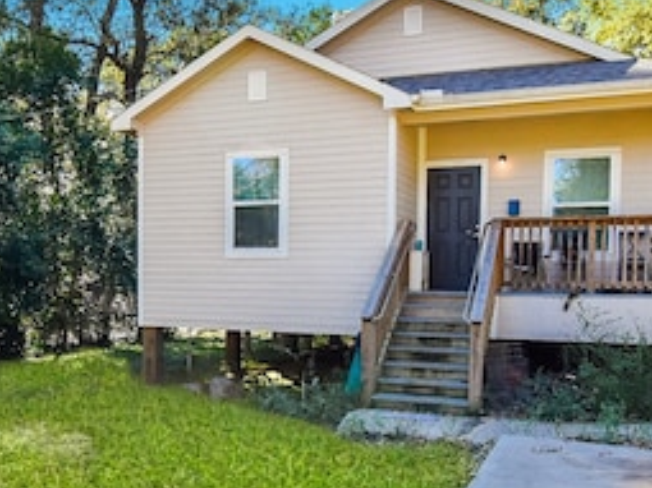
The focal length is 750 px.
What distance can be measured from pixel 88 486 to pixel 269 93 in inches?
232

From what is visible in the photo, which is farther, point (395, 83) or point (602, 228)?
point (395, 83)

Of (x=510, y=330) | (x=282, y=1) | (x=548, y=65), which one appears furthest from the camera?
(x=282, y=1)

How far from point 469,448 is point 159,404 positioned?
3789 millimetres

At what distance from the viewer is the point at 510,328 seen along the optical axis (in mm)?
8785

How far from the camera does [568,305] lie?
27.9 feet

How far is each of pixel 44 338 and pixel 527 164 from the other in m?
10.1

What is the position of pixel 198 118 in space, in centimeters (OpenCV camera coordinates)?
(-172, -164, 1018)

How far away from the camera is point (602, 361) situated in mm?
8204

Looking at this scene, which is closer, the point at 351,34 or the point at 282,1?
the point at 351,34

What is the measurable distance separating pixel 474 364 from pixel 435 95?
3376 millimetres

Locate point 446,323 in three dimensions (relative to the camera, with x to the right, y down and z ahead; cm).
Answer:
(144, 98, 898)

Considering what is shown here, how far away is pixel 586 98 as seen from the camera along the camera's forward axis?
8976mm

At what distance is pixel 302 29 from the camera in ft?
67.7

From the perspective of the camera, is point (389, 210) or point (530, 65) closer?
point (389, 210)

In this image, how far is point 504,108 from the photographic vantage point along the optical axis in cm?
941

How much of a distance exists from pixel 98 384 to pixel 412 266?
4540 mm

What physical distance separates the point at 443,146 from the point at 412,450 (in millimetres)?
5455

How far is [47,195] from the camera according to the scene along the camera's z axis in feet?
50.0

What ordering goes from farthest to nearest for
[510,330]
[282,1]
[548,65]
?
[282,1] > [548,65] > [510,330]

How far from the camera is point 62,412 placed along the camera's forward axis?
8061mm

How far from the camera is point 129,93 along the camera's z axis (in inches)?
754

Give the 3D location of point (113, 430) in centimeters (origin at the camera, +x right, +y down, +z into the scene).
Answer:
(-206, 182, 707)
